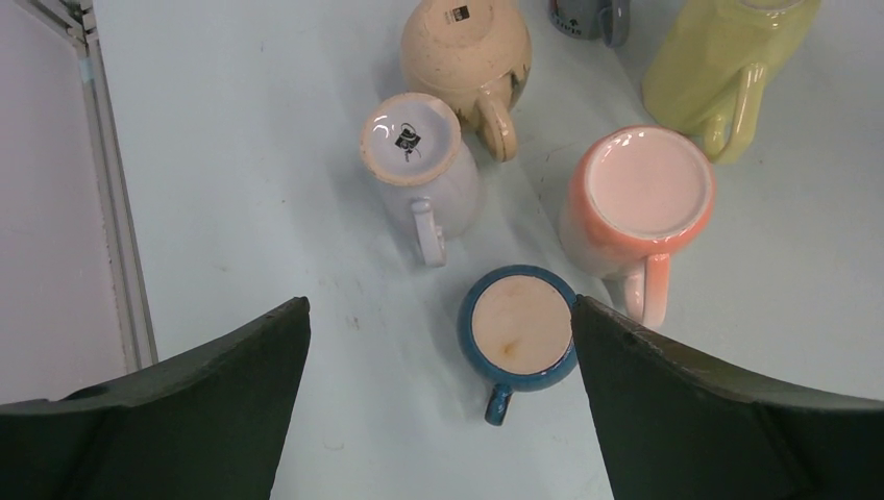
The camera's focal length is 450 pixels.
<question>If the robot clears objects from right to left in the image, which does it pick first, the blue mug seen at (x=514, y=320) or the yellow-green mug seen at (x=735, y=39)?</question>
<answer>The yellow-green mug</answer>
<question>If this image were projected onto a thin translucent screen, which side of the blue mug seen at (x=514, y=320) would the yellow-green mug seen at (x=735, y=39) seem to be on, right or left, to someone standing beside the projector?</question>
<answer>Right</answer>
<question>If you rotated this photo by 180 degrees, would the yellow-green mug seen at (x=735, y=39) be the lower of the two, compared with the blue mug seen at (x=514, y=320)?</question>
<answer>Yes</answer>
